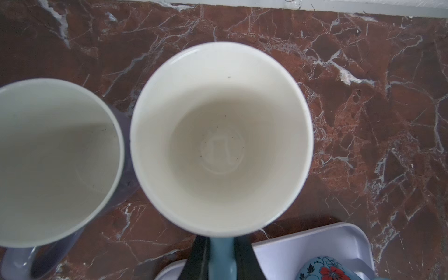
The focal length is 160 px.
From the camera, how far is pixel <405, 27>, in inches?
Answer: 10.8
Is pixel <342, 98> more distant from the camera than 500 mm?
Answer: no
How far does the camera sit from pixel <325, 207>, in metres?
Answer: 0.210
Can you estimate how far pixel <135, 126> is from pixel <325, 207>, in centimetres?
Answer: 24.2
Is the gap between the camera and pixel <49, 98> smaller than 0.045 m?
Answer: no
